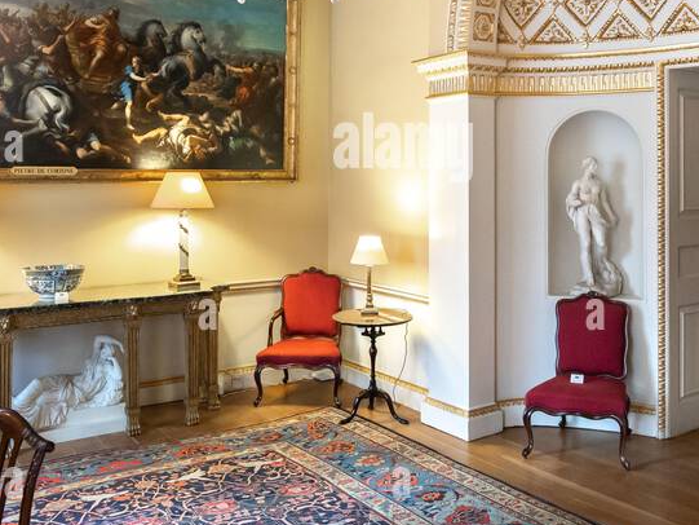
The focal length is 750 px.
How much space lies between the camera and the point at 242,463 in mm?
5500

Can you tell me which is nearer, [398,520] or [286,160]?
[398,520]

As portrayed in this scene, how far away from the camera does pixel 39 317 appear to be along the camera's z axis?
585 centimetres

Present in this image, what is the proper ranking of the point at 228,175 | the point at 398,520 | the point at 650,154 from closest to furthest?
the point at 398,520 → the point at 650,154 → the point at 228,175

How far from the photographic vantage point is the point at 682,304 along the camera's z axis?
5.83 metres

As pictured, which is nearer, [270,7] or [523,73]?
[523,73]

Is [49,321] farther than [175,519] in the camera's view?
Yes

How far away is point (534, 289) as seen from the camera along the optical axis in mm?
6203

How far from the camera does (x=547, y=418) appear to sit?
20.8 feet

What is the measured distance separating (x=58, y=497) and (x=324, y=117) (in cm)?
436

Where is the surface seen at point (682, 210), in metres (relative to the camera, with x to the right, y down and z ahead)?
(2.66, -0.42, 5.75)

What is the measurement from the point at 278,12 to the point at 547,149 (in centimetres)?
304

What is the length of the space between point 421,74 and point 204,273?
9.07ft

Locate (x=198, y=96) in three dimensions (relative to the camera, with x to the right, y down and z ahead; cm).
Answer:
(-138, -155, 693)

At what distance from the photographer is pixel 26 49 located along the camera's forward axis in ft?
20.1

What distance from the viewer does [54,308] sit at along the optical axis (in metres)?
5.84

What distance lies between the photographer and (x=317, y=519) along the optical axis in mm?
4545

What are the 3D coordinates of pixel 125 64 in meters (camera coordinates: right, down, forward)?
(-1.92, -1.74, 6.54)

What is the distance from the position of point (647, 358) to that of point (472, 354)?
4.63 ft

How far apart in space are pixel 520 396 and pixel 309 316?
6.79 feet

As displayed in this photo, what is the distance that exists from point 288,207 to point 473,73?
2.58m

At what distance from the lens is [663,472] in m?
5.15

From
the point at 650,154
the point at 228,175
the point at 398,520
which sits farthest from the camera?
the point at 228,175
